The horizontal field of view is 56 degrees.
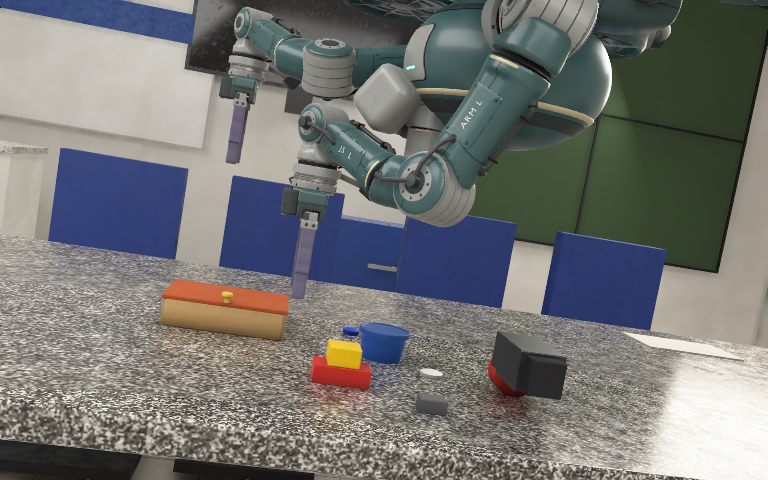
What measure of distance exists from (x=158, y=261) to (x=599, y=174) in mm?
3682

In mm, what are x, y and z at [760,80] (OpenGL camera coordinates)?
(2647, 1121, -5082)

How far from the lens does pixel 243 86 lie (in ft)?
4.05

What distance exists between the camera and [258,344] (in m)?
1.28

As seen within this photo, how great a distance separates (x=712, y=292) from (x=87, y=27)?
14.974 ft

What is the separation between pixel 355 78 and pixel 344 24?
11.936 feet

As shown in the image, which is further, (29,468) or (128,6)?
(128,6)

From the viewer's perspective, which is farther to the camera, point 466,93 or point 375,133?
point 375,133

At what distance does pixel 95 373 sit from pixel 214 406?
182 mm

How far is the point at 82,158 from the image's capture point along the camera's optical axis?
258.4cm

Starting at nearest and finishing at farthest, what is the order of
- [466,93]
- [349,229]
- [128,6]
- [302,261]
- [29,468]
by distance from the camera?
[466,93], [302,261], [29,468], [349,229], [128,6]

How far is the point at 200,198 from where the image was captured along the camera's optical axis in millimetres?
4646

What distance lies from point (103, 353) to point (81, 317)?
8.25 inches

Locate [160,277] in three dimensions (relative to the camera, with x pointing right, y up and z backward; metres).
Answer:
(-0.534, -0.090, -1.727)

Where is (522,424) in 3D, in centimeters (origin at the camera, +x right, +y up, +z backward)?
(20.8, -27.6, -108.3)

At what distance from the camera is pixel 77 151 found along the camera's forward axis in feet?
8.46

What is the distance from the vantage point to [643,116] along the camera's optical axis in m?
4.93

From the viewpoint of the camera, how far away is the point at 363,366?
113.8 centimetres

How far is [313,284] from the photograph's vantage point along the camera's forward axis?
2.01 metres

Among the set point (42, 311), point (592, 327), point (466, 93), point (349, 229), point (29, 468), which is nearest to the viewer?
point (466, 93)

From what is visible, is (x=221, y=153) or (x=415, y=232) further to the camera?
(x=221, y=153)

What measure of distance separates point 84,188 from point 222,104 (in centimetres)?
211.4

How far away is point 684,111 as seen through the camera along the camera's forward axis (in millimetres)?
4972
